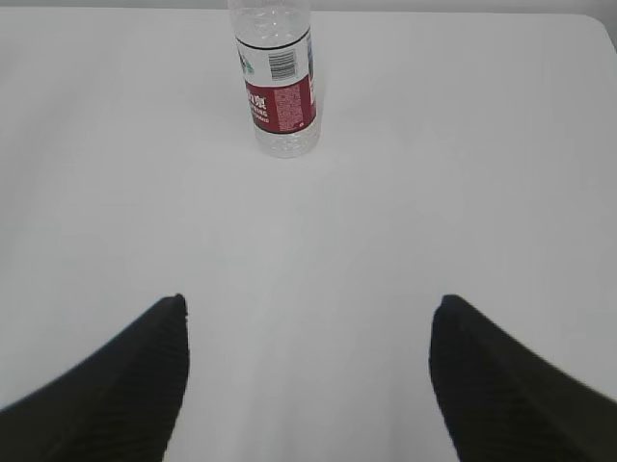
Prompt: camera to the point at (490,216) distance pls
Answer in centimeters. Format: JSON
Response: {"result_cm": 40.5}

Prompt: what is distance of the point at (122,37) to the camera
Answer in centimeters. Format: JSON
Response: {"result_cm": 60.3}

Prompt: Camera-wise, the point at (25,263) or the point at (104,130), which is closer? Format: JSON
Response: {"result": "point at (25,263)"}

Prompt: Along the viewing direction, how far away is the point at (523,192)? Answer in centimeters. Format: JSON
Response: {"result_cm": 41.8}

